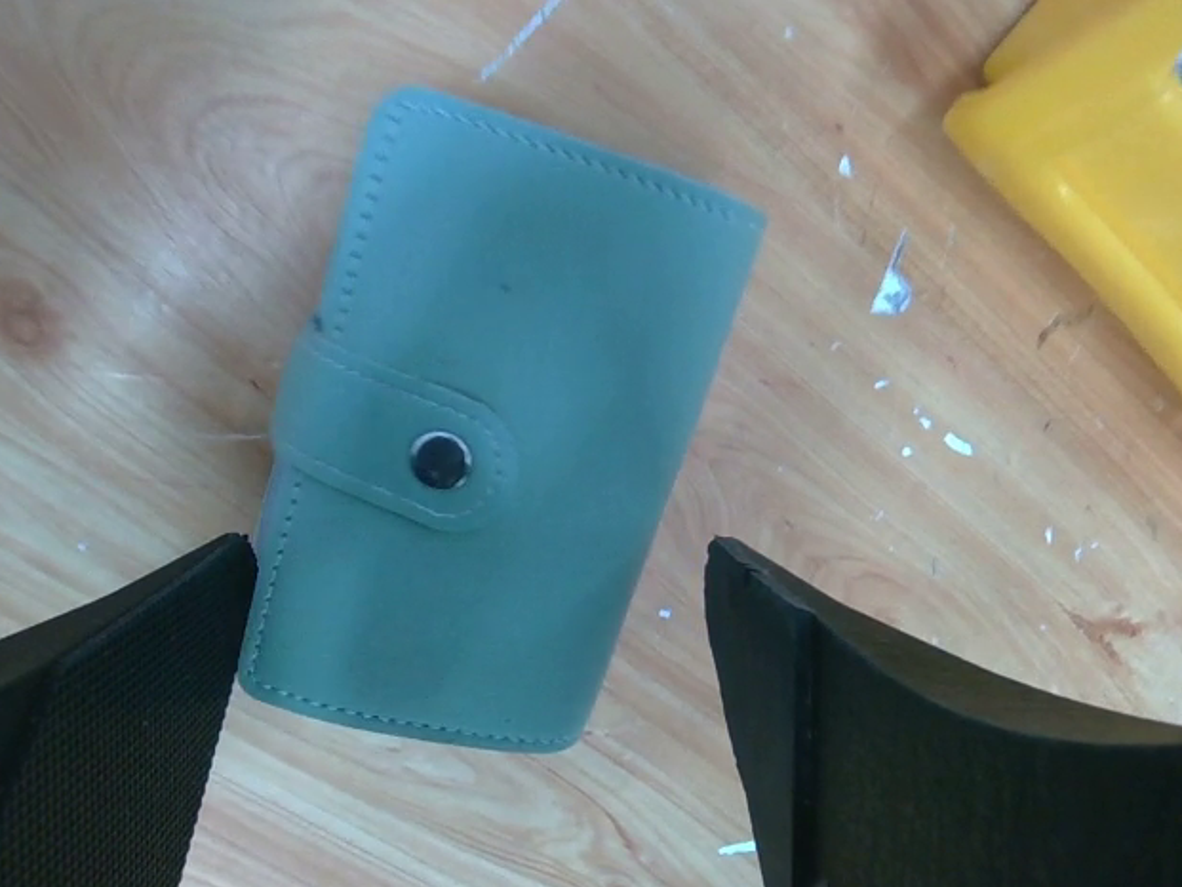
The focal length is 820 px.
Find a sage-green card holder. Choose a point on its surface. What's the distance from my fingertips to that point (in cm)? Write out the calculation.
Where the fingertips would meet: pixel (479, 559), depth ~ 14.9 cm
Sage-green card holder: pixel (499, 370), depth ~ 13.2 cm
Forward = object depth - fingertip depth = 13.2 - 14.9 = -1.7 cm
Right of the fingertips ~ 0.4 cm
Down from the fingertips ~ -3.3 cm
Total distance = sqrt(forward**2 + right**2 + down**2) = sqrt((-1.7)**2 + 0.4**2 + (-3.3)**2) = 3.7 cm
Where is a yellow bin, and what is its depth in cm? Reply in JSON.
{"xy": [1104, 151], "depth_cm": 13.4}
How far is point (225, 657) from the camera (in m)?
0.135
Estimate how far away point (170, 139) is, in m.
0.143
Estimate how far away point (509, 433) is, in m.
0.134
